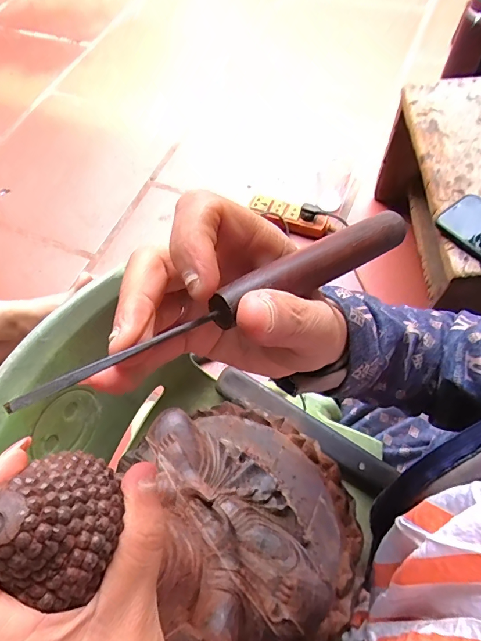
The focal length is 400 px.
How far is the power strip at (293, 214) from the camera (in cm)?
93.3
